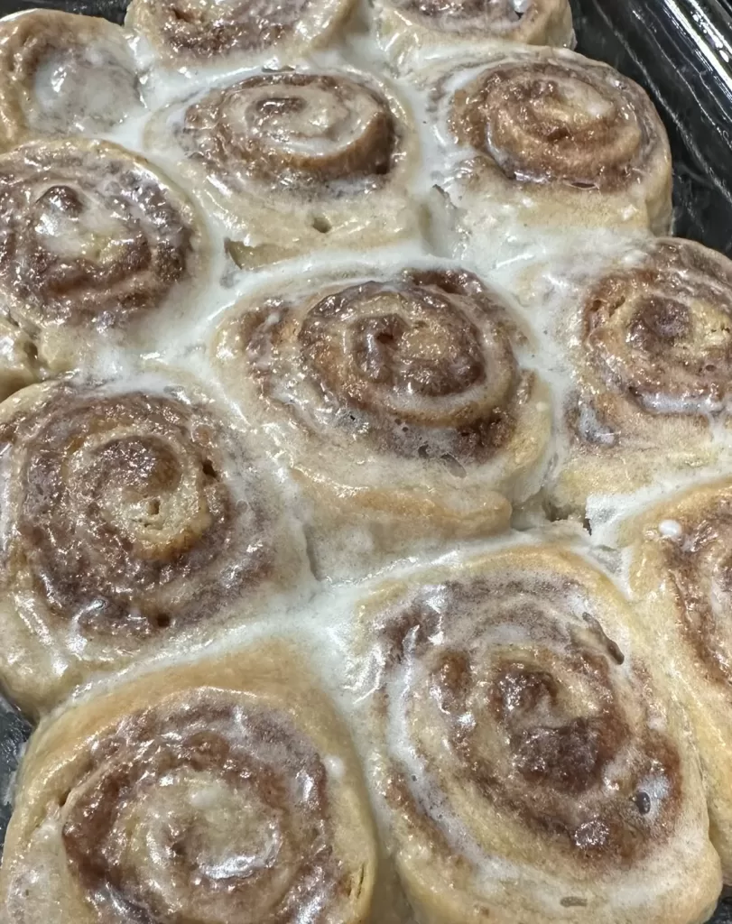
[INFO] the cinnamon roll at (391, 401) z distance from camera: 30.3cm.
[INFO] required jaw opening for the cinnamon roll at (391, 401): 7.8cm.
